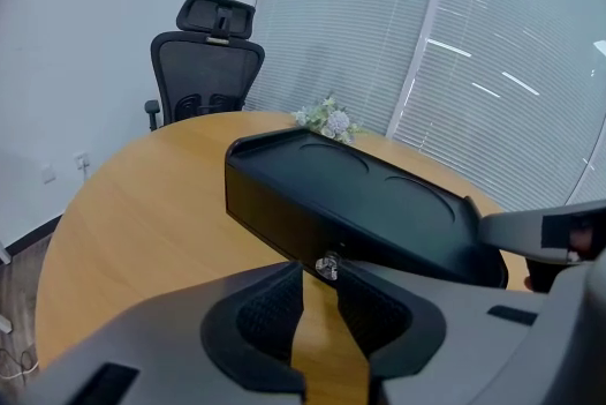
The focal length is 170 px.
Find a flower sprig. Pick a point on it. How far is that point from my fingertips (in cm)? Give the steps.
Where the fingertips would meet: at (335, 259), depth ~ 11.0 cm
Flower sprig: at (326, 120), depth ~ 47.8 cm
Ahead = object depth - fingertip depth = 47.8 - 11.0 = 36.8 cm
Right of the fingertips ~ 0.0 cm
Down from the fingertips ~ -22.1 cm
Distance = sqrt(ahead**2 + right**2 + down**2) = sqrt(36.8**2 + 0.0**2 + (-22.1)**2) = 42.9 cm
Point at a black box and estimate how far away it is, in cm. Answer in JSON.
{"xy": [353, 192], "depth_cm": 14.5}
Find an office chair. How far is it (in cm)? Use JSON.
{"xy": [206, 60], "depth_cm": 58.6}
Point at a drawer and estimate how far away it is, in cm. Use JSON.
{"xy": [279, 224], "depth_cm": 13.6}
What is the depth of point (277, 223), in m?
0.14
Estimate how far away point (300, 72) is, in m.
0.94
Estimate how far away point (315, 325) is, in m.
0.10
